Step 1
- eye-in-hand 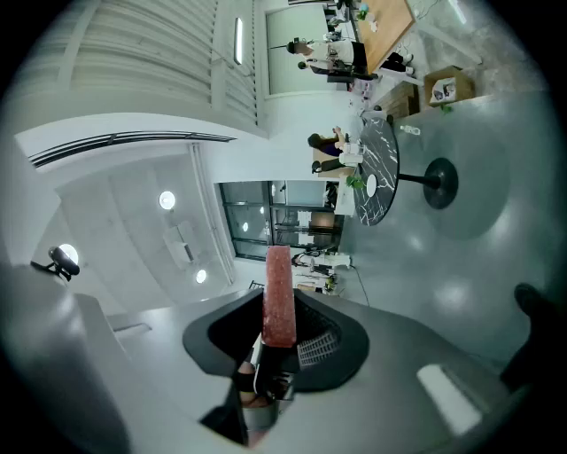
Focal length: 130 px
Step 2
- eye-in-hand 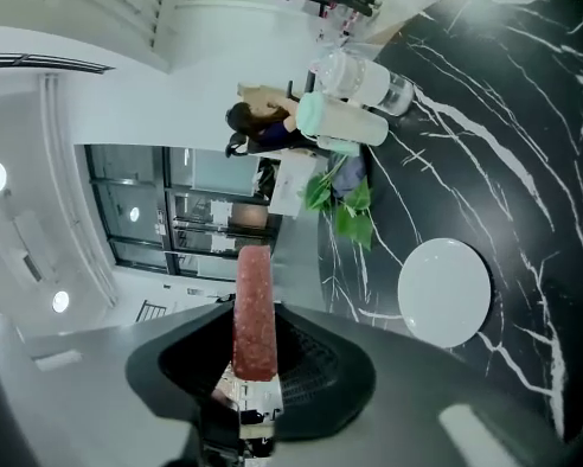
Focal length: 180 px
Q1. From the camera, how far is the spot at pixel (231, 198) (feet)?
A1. 11.3

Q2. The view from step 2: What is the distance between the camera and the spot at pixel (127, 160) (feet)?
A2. 8.1

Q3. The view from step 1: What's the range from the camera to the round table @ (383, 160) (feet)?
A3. 2.2

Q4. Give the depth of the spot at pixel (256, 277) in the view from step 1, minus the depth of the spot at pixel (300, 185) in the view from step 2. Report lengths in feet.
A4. 11.8

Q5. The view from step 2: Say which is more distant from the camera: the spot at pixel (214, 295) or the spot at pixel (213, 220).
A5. spot at pixel (214, 295)

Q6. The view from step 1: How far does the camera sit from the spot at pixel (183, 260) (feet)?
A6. 12.7

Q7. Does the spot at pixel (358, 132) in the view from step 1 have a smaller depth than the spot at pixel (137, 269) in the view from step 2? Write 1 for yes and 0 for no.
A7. 1

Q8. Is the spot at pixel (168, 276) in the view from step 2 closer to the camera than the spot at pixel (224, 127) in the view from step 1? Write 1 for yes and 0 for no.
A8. 0

